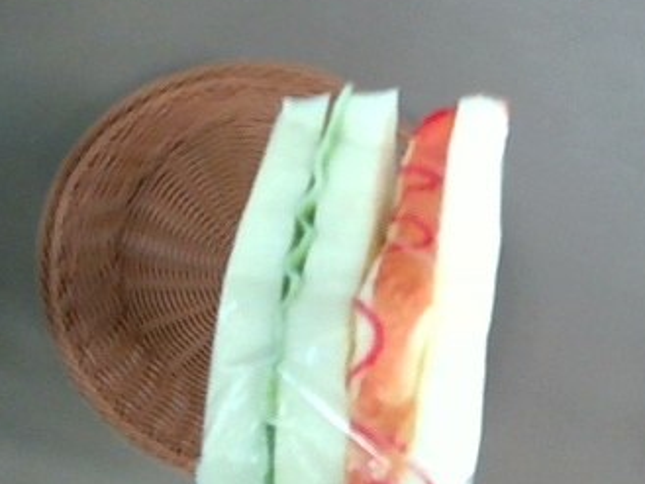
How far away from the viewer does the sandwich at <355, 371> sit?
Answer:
11.3 cm.
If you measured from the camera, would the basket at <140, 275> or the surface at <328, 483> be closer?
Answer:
The surface at <328, 483>.
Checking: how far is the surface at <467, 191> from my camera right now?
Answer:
12.5 cm.
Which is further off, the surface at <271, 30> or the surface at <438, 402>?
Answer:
The surface at <271, 30>.
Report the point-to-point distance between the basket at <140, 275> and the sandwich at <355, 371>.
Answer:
47.8 cm.
